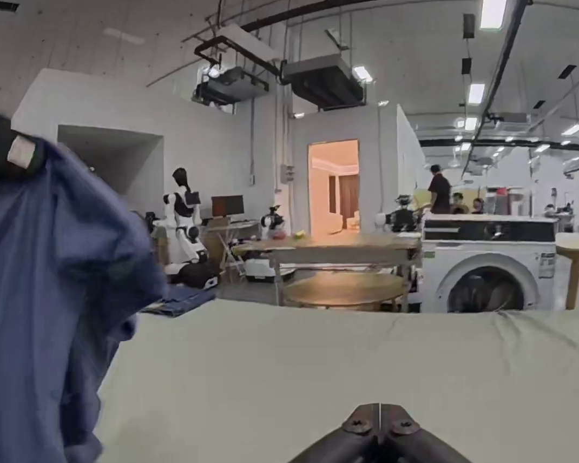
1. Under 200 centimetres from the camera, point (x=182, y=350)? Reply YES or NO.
YES
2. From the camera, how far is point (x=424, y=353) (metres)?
Estimated at 0.582 metres.
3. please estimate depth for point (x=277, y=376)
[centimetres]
It's roughly 57.5 centimetres from the lens.
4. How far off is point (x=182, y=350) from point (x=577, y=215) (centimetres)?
Somewhere around 796.5 centimetres.
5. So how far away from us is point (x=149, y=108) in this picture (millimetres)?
Point (x=149, y=108) sits about 4716 millimetres away.
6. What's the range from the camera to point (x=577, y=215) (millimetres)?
About 4889 millimetres.
